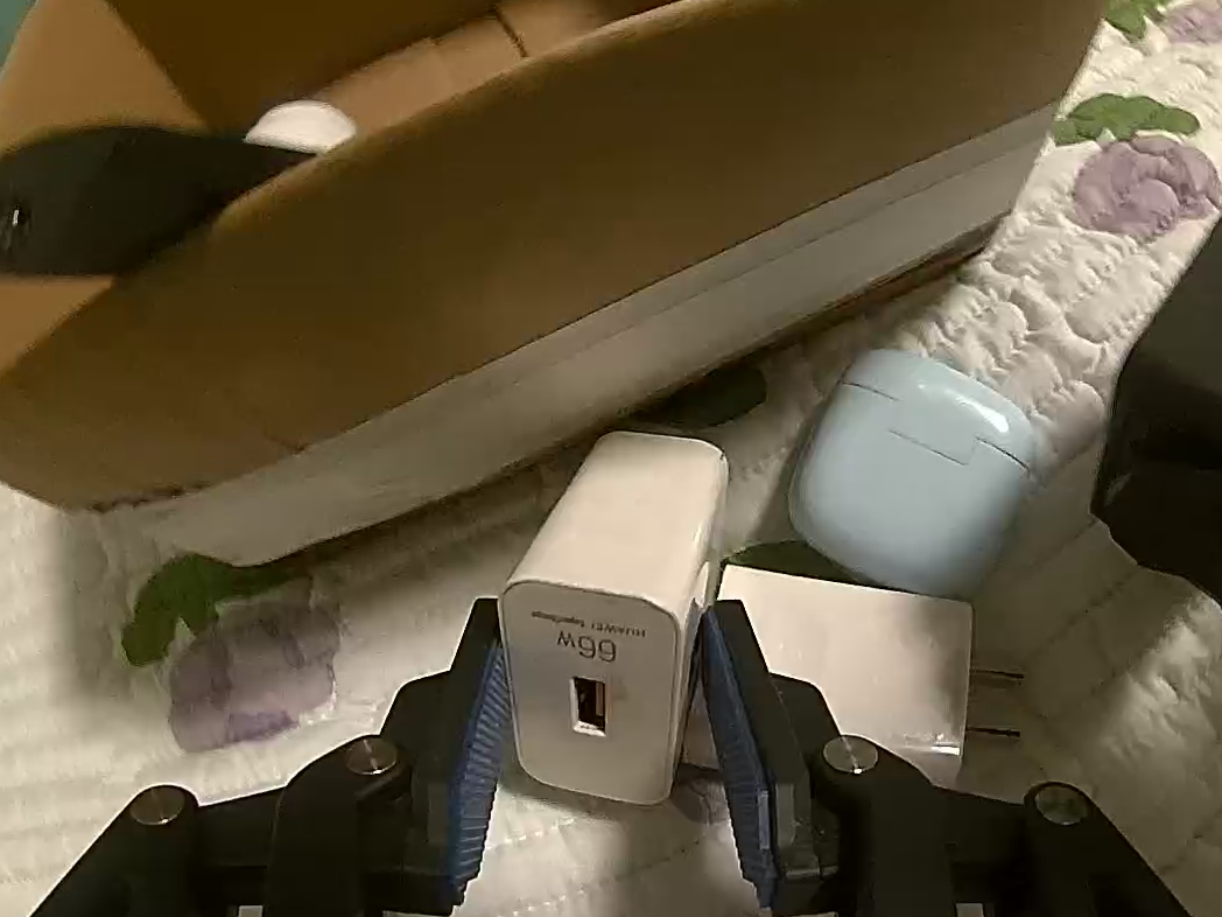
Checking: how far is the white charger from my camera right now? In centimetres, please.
9.9 cm
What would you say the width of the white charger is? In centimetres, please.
2.9 cm
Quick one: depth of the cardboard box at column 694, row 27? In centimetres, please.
6.9 cm
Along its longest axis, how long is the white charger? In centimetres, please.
6.7 cm
